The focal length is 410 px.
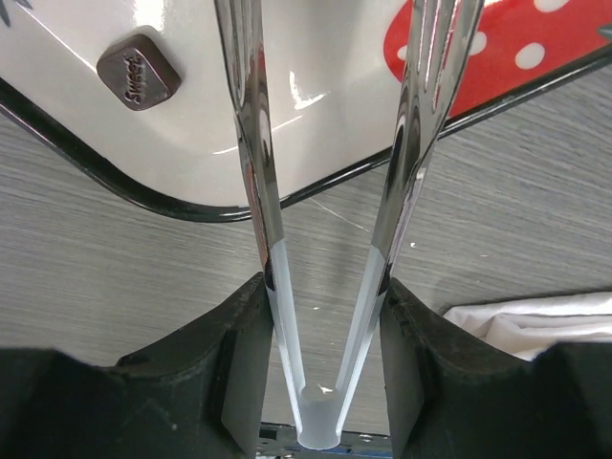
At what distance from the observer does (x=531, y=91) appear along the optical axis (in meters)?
0.111

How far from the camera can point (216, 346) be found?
8.2cm

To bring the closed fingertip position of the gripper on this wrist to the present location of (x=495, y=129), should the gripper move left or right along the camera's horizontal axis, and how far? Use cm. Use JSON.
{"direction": "right", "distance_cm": 6.0}

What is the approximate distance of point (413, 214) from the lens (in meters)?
0.175

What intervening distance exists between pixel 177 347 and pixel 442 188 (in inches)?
4.76

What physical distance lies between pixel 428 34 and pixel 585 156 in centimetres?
8.7

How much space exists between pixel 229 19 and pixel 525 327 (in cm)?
21.3

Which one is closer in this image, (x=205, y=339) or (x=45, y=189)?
(x=205, y=339)

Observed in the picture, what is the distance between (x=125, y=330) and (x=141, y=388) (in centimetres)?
23.9

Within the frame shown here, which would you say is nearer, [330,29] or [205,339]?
[205,339]

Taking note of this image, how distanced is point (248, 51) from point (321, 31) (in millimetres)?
23

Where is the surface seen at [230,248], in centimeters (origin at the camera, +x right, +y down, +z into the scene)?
(-3.5, 0.9, 19.6)

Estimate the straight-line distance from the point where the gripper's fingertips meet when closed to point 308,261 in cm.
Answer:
5.3

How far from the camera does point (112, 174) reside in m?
0.143

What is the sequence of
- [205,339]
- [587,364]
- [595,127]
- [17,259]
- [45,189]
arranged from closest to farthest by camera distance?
[587,364]
[205,339]
[595,127]
[45,189]
[17,259]

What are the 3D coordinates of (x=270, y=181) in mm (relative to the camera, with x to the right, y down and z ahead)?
(-11, -15, 125)

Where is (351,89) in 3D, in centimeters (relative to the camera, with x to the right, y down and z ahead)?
(1.4, -4.3, 12.8)

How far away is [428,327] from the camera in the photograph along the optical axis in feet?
0.297

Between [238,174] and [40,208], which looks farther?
[40,208]

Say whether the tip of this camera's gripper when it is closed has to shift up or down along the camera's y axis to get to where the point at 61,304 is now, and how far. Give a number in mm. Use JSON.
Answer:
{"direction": "down", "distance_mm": 24}

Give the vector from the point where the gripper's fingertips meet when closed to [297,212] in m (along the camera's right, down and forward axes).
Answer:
(-0.010, -0.026, 0.028)

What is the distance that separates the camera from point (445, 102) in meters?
0.111

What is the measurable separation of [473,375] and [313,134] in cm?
10.4

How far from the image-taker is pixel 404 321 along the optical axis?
9.4 centimetres

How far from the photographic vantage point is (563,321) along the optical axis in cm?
22.1

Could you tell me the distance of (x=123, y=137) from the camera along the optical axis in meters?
0.138

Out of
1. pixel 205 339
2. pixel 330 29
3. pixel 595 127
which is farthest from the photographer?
pixel 595 127
